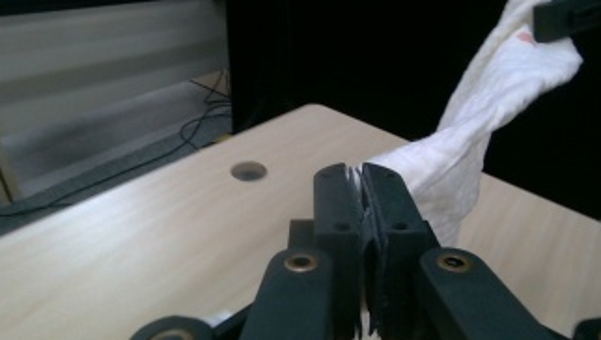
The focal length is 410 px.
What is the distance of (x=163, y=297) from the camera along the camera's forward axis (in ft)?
1.255

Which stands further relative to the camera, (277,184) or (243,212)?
(277,184)

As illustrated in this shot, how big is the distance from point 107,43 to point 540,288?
5.116ft

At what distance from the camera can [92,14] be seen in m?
1.415

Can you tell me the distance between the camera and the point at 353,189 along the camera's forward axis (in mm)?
98

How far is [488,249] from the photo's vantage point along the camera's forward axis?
1.537 ft

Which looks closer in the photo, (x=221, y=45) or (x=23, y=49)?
(x=23, y=49)

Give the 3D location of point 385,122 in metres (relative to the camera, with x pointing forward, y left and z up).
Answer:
(1.250, -0.265, 0.148)

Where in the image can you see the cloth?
[469,135]

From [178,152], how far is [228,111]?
47.1cm

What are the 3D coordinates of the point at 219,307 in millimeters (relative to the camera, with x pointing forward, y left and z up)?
(377, 75, -127)

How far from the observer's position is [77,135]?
1.830m

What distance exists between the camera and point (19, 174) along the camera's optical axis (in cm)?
155.9

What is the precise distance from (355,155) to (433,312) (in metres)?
0.564

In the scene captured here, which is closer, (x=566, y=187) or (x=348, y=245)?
(x=348, y=245)

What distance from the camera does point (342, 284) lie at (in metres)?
0.078

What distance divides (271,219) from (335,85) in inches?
36.15

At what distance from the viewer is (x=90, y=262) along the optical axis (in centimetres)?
41.2
